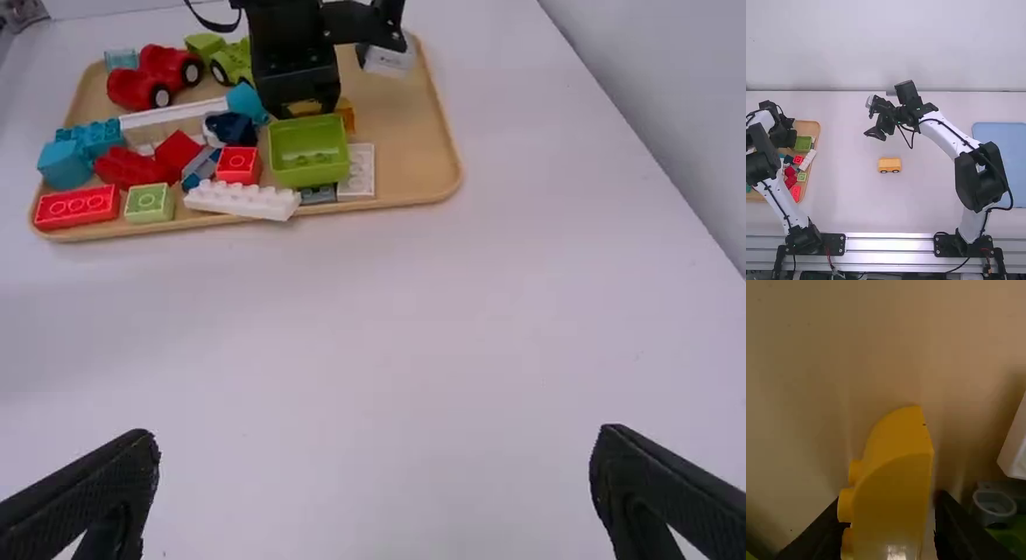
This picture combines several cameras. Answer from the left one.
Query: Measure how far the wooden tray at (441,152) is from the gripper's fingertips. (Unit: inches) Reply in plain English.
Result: Measured at the fingertips, my distance to the wooden tray at (441,152) is 15 inches.
